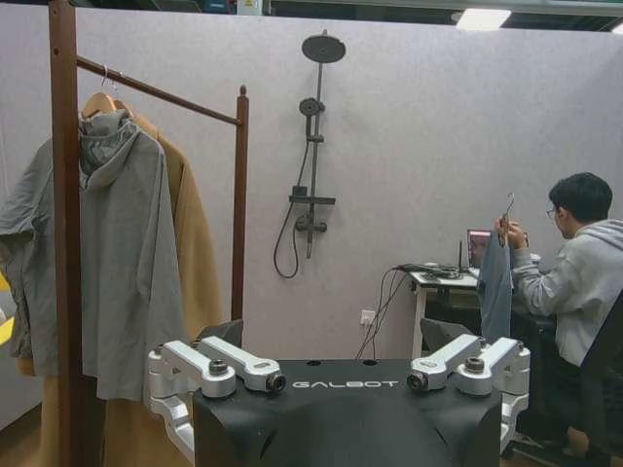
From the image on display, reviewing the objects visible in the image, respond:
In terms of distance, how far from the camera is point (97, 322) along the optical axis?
0.949m

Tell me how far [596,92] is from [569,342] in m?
1.672

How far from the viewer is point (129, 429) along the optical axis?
3.125ft

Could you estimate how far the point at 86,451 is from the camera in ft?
3.315

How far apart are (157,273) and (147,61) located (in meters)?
1.964

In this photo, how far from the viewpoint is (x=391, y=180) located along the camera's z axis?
91.94 inches

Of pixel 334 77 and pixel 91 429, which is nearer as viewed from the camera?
pixel 91 429

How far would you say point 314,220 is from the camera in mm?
2375

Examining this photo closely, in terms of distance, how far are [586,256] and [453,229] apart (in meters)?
1.036

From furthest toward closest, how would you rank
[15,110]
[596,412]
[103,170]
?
[15,110] > [596,412] > [103,170]

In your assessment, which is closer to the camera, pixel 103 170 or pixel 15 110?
pixel 103 170

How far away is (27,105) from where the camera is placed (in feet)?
7.382

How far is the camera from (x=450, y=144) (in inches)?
90.57

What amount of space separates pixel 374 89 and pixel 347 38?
13.35 inches

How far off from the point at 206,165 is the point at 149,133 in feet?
4.840

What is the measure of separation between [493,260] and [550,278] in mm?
205

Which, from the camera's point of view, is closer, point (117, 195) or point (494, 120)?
point (117, 195)

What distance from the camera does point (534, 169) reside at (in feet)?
7.534

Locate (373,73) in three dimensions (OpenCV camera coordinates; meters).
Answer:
(0.358, -0.989, 2.274)

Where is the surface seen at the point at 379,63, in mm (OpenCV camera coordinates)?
(392, -1045, 2268)

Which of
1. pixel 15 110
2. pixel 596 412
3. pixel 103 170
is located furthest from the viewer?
pixel 15 110

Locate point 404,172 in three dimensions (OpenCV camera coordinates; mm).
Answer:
(554, -405, 2328)

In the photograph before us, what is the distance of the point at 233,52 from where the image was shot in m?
2.287
